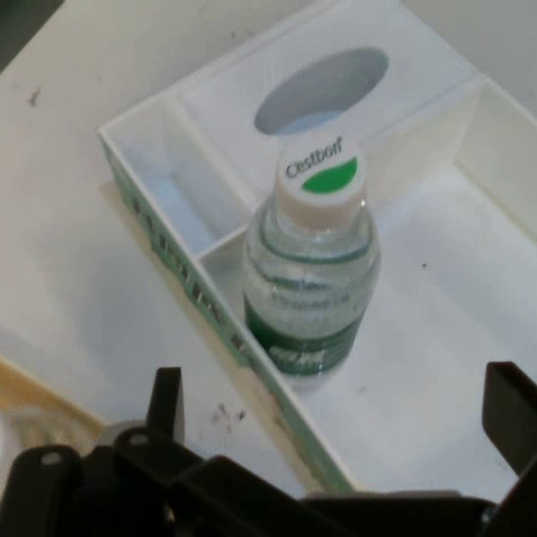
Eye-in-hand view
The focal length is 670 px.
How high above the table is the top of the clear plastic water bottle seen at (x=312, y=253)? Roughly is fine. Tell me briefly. It reaches 191 mm.
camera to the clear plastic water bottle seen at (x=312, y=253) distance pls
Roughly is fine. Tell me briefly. Roughly 261 mm.
